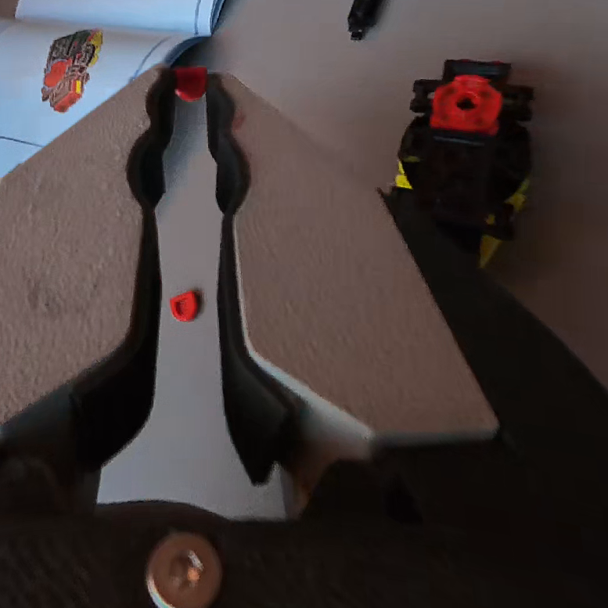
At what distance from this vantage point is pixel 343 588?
5.8cm

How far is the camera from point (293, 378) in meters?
0.074

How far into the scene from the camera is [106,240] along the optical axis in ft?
0.276

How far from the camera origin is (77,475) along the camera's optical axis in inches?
3.07

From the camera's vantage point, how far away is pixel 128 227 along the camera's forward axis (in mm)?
86

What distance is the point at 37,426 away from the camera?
0.219ft

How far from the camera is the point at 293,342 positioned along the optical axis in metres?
0.078

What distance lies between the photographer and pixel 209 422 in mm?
182

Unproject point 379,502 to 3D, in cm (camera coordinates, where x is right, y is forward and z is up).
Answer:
(0.6, 6.7, -1.7)

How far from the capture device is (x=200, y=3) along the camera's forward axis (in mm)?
213
